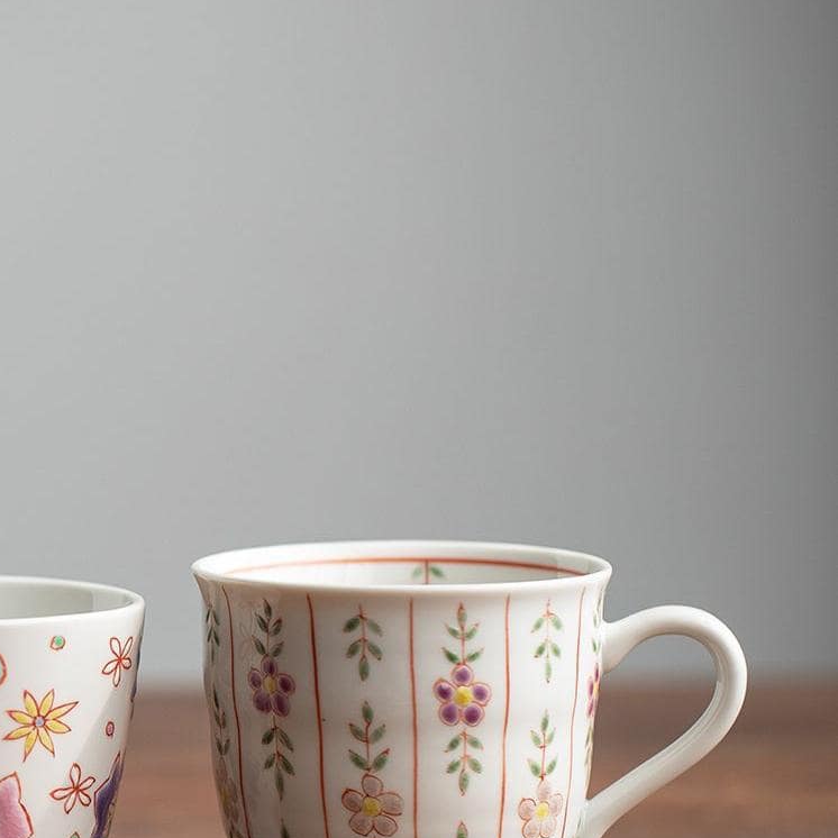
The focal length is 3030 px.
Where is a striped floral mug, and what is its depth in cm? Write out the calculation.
Location: (424, 734)
Edges: (215, 780), (741, 658)
Apparent span = sqrt((741 - 215)^2 + (780 - 658)^2) = 540 px
Real span ≈ 11.0 cm
Depth = focal length * real span / apparent span = 3030 * 11.0 / 540 = 61.7 cm
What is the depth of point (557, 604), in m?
0.614
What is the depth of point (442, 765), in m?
0.611
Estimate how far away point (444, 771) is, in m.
0.611
